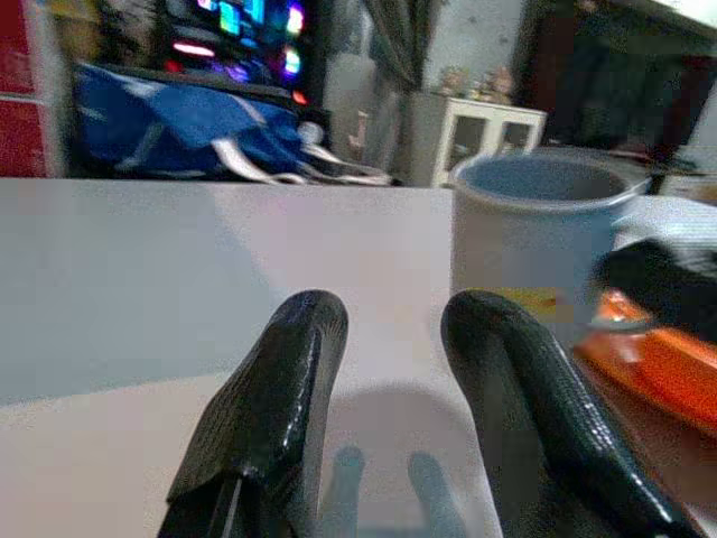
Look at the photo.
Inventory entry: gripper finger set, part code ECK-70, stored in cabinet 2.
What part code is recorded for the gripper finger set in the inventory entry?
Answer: The recorded part code is ECK-70.
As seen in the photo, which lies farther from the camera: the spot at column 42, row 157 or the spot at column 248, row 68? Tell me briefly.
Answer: The spot at column 248, row 68 is the more distant one.
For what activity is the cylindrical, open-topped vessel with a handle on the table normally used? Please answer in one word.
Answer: Drinking
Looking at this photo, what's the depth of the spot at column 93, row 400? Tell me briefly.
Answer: Approximately 23.2cm.
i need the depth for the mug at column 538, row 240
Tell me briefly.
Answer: Roughly 19.7cm.
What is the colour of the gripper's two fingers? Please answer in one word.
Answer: Black
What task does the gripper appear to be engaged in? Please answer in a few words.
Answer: Reaching towards a mug
